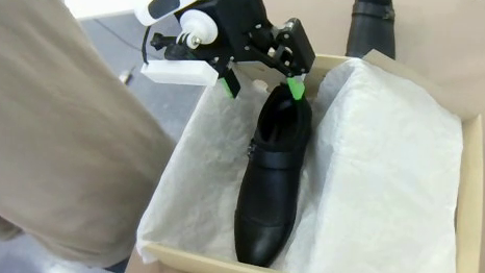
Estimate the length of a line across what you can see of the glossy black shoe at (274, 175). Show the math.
True span ≈ 7.5 cm
Endpoints: (246, 171), (299, 180)
Span in the image = √((299 − 246)² + (180 − 171)²) = 54 px
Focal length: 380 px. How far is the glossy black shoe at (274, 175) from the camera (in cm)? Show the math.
Distance = focal length × true span / span in the image = 380 × 7.5 / 54 = 52.8 cm
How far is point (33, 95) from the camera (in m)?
0.407
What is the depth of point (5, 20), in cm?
33.4
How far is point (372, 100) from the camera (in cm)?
49.8
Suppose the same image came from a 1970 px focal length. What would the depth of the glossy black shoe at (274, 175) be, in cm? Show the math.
Distance = focal length × true span / span in the image = 1970 × 7.5 / 54 = 273.6 cm
